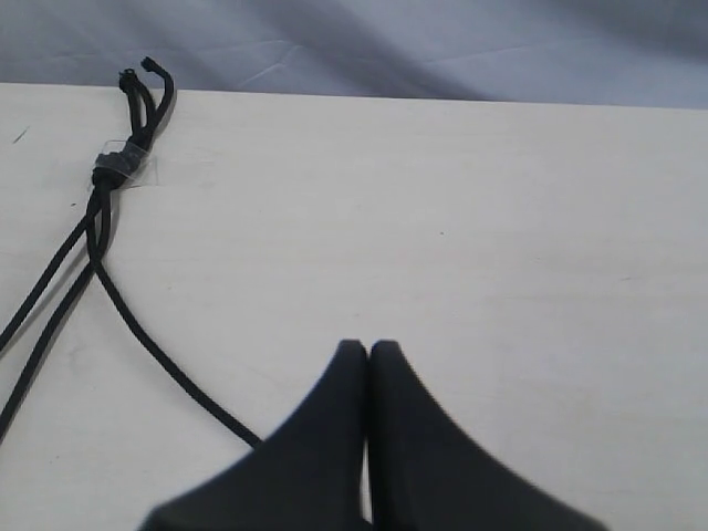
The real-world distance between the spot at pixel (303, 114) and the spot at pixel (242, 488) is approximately 46.0 cm.
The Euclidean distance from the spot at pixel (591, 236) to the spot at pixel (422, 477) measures 37.7 cm.
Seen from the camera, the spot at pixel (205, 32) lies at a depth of 82.4 cm.
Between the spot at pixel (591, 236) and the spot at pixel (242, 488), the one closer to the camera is the spot at pixel (242, 488).
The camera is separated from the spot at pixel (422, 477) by 6.8 cm.
